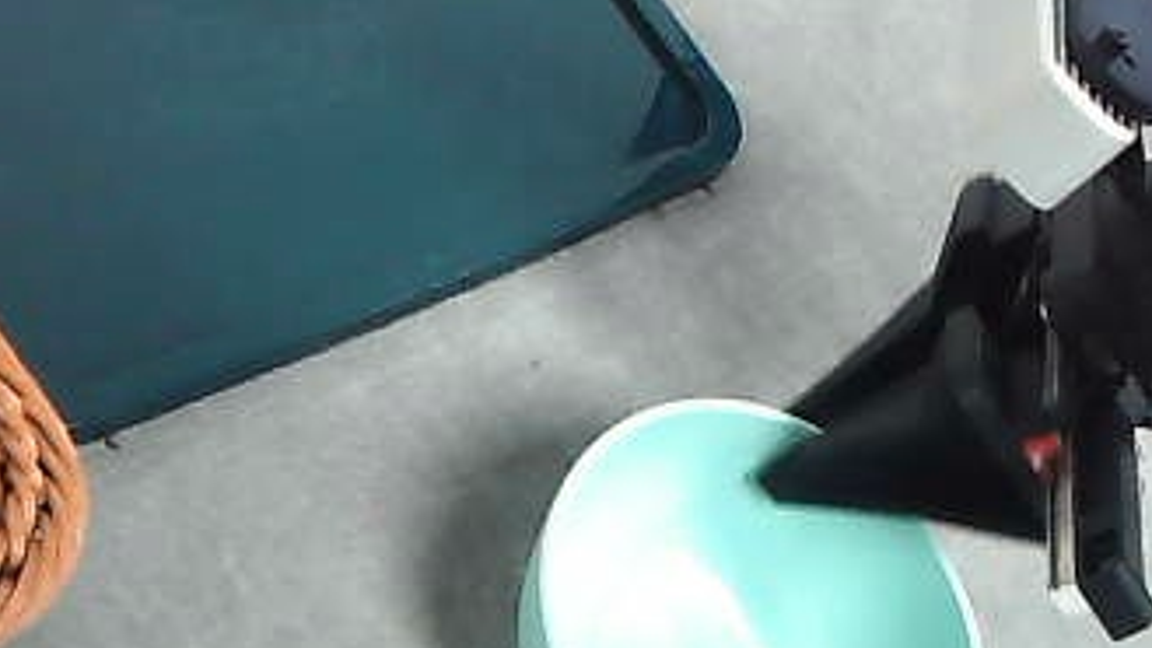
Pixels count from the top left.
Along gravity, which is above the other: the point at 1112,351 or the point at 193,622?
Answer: the point at 1112,351
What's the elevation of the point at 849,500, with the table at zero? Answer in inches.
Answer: about 1.9 inches
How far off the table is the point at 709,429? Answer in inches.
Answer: about 1.8 inches
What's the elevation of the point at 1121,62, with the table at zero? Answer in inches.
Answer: about 7.3 inches
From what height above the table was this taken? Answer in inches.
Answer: about 13.4 inches
